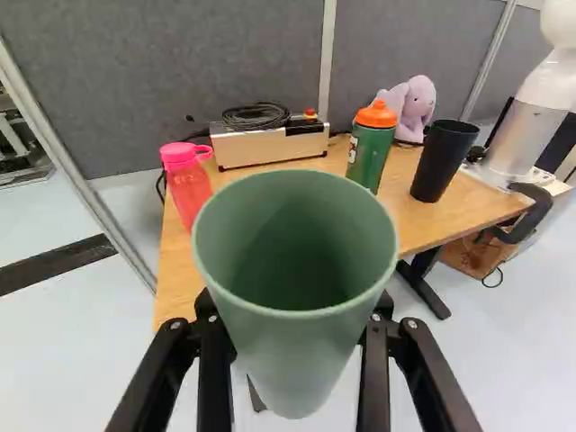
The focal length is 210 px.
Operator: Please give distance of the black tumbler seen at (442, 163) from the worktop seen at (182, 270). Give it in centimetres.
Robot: 56.0cm
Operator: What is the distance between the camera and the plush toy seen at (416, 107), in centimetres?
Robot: 71.0cm
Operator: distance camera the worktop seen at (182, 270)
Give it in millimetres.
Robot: 368mm
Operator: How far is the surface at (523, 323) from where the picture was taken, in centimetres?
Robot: 102.7cm
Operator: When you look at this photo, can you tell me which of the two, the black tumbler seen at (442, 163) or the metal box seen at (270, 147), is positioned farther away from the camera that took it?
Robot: the metal box
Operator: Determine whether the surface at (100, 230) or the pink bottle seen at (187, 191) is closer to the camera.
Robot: the pink bottle seen at (187, 191)
